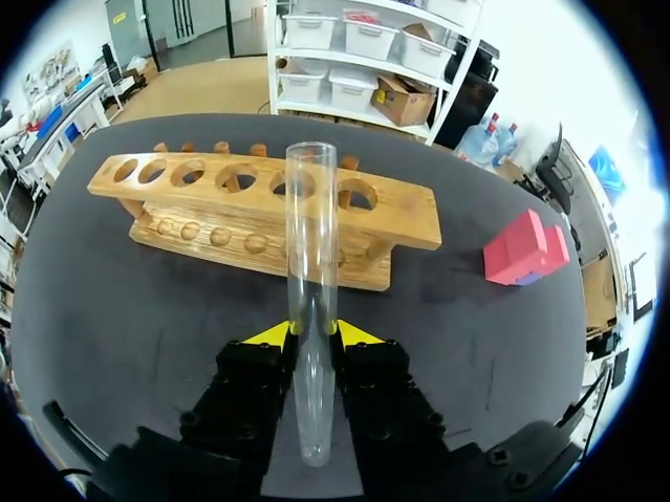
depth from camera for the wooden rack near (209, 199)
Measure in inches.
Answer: 3.5
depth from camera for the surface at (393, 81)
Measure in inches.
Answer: 41.8
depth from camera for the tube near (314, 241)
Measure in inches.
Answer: 3.5
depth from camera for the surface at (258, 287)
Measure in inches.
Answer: 6.3
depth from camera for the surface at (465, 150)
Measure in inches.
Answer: 48.9
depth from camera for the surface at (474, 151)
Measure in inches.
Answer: 46.0
